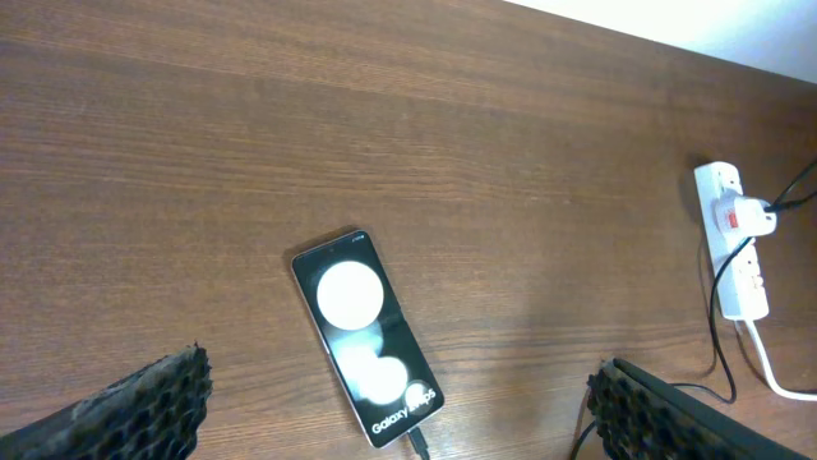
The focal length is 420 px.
If a vertical line swept across the image from left to right, which would it hit last: the socket or the phone?
A: the socket B: the phone
A
If the socket were put where the phone is and the phone where the socket is, would the phone be moving toward the camera?
A: yes B: no
B
To move the view from the phone over to the socket, should the frame pan right or left?
A: left B: right
B
Is `depth(the socket) - depth(the phone)` positive or negative?
A: positive B: negative
A
